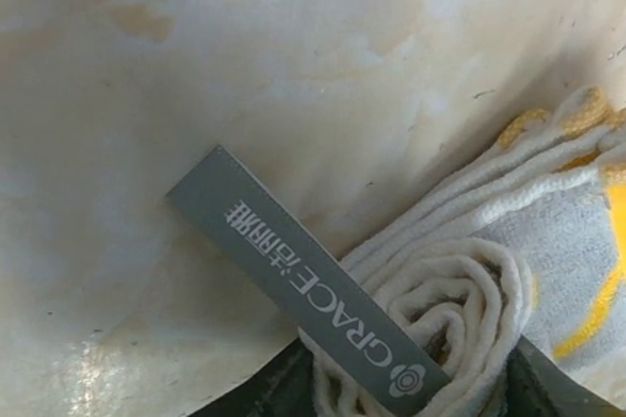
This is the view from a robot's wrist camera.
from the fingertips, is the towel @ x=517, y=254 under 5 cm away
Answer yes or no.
Yes.
